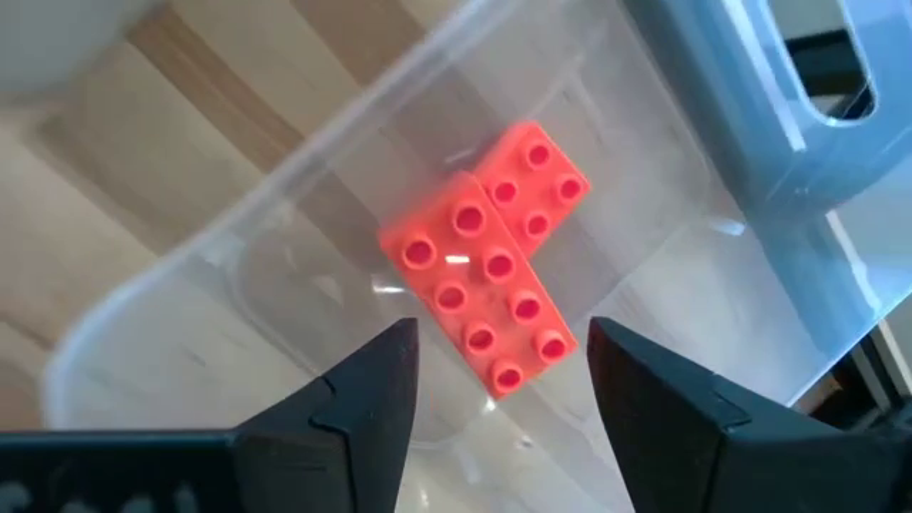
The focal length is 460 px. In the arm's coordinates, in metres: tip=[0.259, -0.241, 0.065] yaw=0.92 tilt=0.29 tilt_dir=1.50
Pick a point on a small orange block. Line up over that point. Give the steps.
Small orange block: pixel (453, 251)
Going straight down, the gripper lands at: (479, 304)
Offset right in the image ≈ -0.007 m
Offset up in the image ≈ 0.016 m
Image right, in the arm's axes = (cos(yaw), sin(yaw)) = (cos(0.92), sin(0.92)) = (0.606, 0.796)
Image up, in the arm's axes = (-sin(yaw), cos(yaw)) = (-0.796, 0.606)
Move = offset right × image right + offset up × image up = -0.007 × (0.606, 0.796) + 0.016 × (-0.796, 0.606) = (-0.017, 0.004) m
Goal = tip + move = (0.259, -0.241) + (-0.017, 0.004) = (0.242, -0.237) m
Length of the move = √((-0.017)² + 0.004²) = 0.017 m
Already lined up (within 0.02 m)? 0.017 < 0.02, so yes
